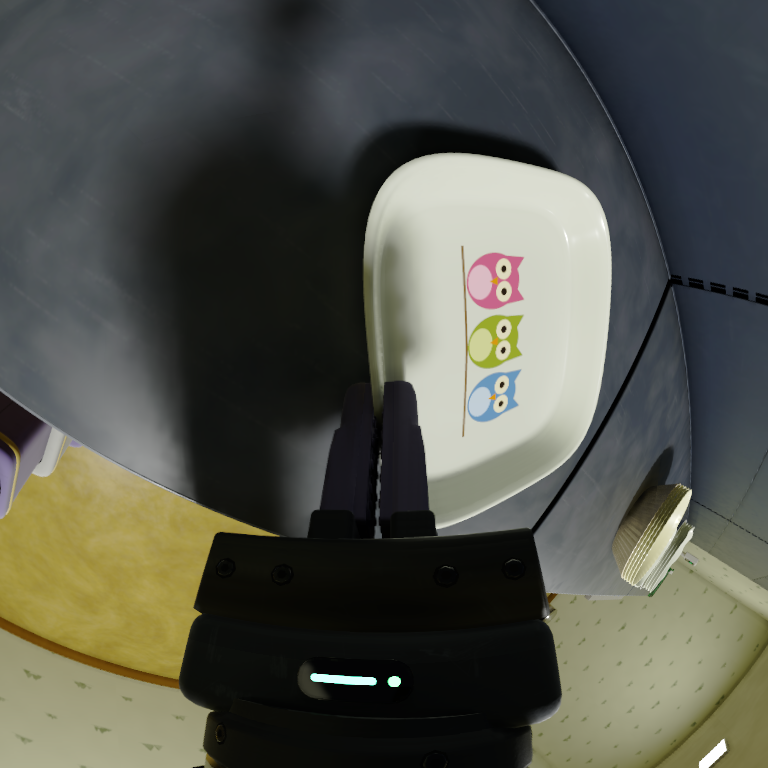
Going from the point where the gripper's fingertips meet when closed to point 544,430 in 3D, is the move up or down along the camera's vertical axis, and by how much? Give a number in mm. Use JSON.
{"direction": "down", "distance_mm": 21}

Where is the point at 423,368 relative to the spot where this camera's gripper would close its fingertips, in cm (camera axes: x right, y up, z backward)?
(1.7, 1.2, -1.2)

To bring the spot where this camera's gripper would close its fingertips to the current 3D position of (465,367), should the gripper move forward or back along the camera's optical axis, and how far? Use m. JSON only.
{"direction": "forward", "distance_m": 0.022}

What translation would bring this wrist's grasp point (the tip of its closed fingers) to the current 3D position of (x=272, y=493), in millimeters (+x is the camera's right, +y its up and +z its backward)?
(-48, -43, -17)

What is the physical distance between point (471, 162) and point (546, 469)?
6.12 inches

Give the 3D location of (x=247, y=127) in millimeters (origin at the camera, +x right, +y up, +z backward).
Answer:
(-49, 91, -98)

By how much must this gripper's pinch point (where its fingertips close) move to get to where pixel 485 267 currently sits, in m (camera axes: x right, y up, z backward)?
(0.043, 0.054, -0.010)

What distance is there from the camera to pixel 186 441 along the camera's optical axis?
0.123 m

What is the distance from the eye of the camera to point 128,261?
0.095 m

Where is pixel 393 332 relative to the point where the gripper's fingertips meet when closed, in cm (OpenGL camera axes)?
(0.4, 2.5, -0.1)

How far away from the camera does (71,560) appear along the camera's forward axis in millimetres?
1098

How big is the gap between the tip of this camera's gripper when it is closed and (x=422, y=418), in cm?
2.8

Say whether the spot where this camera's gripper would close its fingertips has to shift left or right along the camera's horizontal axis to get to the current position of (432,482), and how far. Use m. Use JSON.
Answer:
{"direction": "right", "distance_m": 0.024}

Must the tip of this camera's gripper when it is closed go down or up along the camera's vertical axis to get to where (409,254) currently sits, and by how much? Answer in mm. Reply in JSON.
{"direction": "up", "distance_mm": 53}

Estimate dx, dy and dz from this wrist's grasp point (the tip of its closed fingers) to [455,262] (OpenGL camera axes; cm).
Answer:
(2.9, 5.4, -0.3)

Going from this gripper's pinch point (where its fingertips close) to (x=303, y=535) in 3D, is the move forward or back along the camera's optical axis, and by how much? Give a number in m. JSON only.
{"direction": "forward", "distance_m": 0.031}

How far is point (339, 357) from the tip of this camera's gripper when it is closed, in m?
0.026

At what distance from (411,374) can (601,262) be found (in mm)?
117

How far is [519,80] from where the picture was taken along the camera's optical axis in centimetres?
13.4

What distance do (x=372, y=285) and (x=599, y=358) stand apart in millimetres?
141
